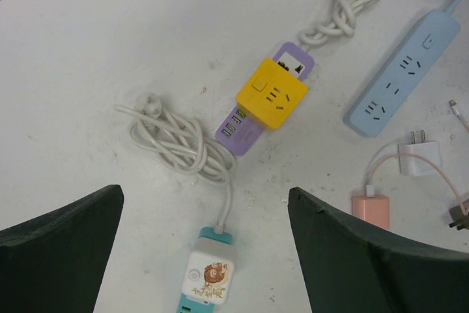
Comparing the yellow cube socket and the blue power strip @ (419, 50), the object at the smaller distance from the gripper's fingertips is the yellow cube socket.
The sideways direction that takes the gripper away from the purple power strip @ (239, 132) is left.
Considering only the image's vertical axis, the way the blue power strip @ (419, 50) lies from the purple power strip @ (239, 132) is up.
